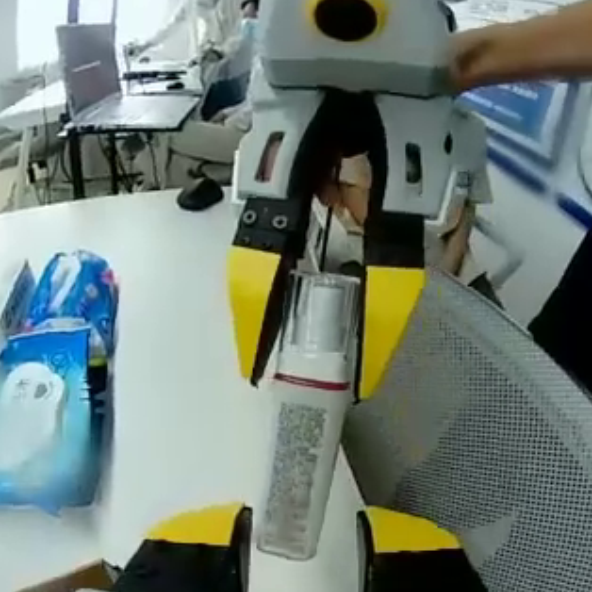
Give me the range from the camera to the white bottle. (Unit: centimeters) Roughly is fine. 14 centimeters
